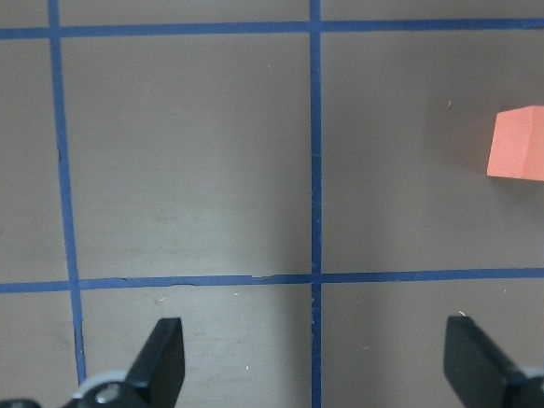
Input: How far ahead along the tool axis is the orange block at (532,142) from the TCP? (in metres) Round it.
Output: 0.22 metres.
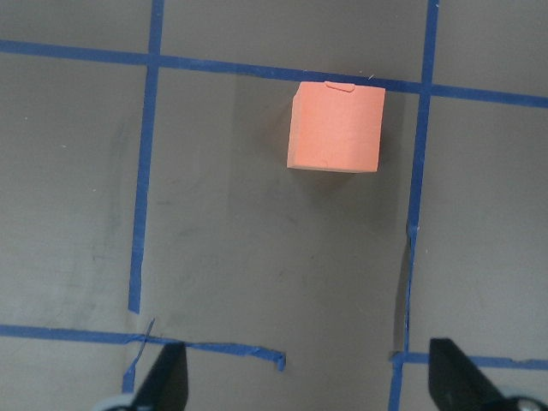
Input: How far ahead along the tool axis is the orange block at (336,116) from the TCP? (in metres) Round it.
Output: 0.14 metres.
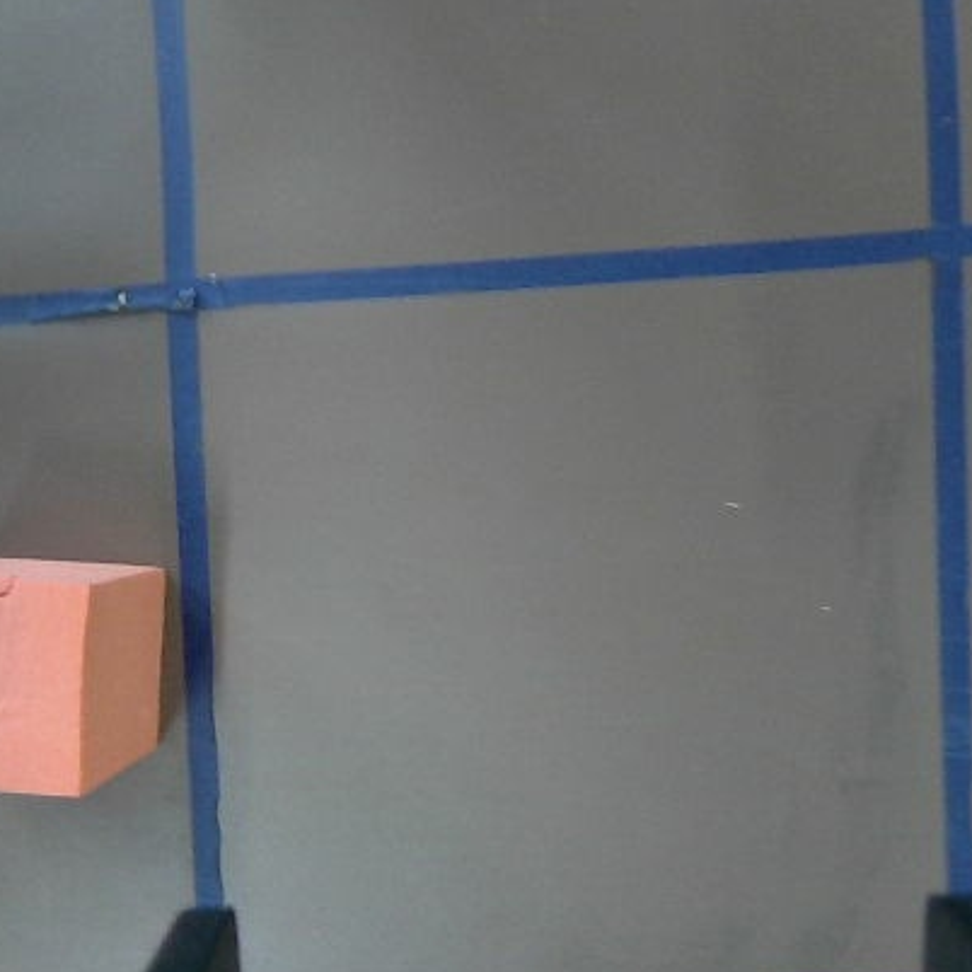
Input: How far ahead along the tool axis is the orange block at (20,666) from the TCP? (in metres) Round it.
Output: 0.15 metres.
